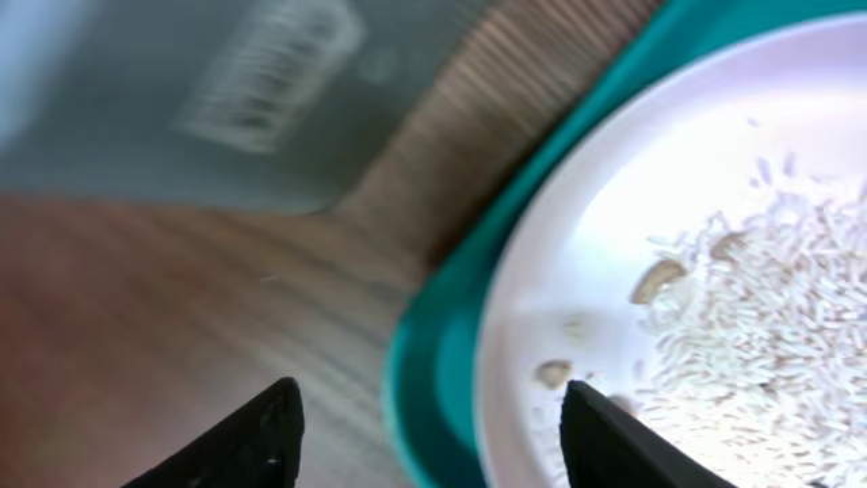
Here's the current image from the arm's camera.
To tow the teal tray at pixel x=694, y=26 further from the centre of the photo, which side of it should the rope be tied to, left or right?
right

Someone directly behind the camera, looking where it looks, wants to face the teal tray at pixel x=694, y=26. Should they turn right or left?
right

